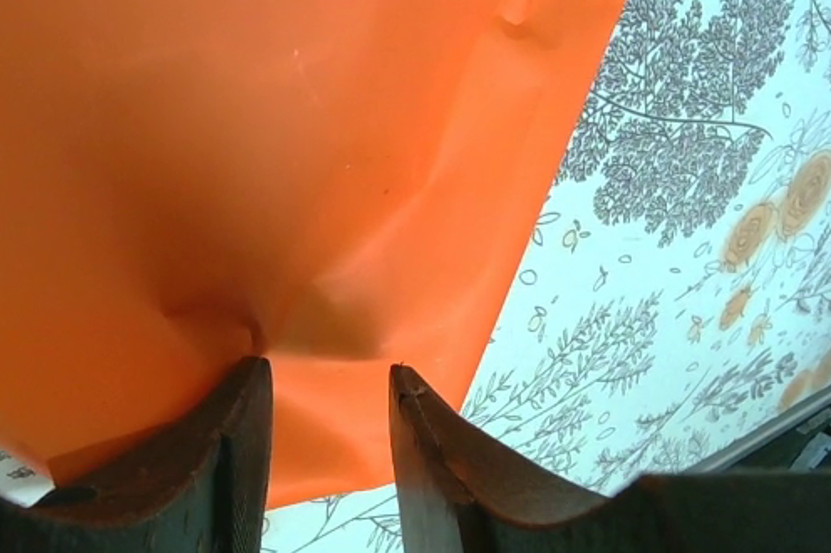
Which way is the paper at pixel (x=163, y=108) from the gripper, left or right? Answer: left
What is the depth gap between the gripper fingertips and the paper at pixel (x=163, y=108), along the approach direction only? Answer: ~0.6 in
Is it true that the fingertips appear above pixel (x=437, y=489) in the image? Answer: yes
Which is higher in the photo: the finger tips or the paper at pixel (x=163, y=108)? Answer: the paper at pixel (x=163, y=108)
